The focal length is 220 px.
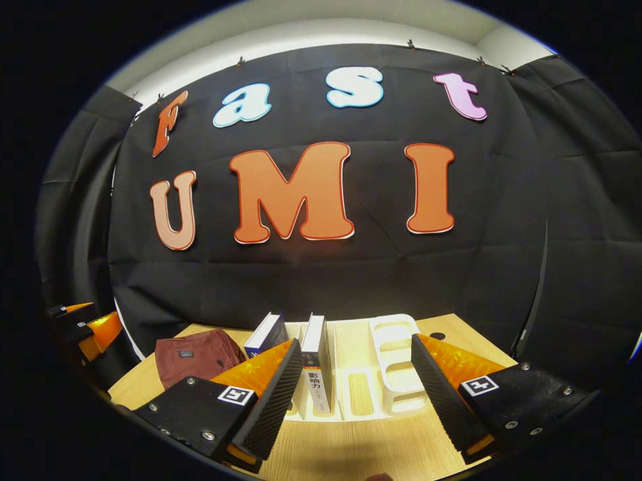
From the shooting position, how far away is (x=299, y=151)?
1.806ft

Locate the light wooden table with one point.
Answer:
[346,451]

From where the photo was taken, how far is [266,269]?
0.644 m

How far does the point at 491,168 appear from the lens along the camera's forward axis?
1.714ft

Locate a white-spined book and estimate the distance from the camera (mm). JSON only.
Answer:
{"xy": [317, 364], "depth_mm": 283}

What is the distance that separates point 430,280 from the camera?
625 millimetres

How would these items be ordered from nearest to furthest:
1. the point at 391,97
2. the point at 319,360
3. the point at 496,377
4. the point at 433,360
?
the point at 496,377
the point at 433,360
the point at 319,360
the point at 391,97

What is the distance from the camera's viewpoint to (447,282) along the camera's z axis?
62.5cm

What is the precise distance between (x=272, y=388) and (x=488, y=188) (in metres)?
0.799

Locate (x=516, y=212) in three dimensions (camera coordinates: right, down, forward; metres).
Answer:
(0.714, -0.129, 0.538)

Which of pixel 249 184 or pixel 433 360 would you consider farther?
pixel 249 184

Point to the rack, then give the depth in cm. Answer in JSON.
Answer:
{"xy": [395, 361], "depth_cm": 32.3}

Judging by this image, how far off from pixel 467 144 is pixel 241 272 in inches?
34.93

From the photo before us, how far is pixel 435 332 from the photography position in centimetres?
57.3

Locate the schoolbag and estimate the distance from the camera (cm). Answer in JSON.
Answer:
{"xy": [198, 355], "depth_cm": 43.2}

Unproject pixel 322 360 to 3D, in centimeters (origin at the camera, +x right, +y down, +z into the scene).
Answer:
(-0.4, 22.8, 30.8)

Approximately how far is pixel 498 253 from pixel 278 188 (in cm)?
78.7

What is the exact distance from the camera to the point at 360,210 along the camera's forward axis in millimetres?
576

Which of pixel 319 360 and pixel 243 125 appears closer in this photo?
pixel 319 360

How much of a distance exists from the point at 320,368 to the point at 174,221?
0.704m

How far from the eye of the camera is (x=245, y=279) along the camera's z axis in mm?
664
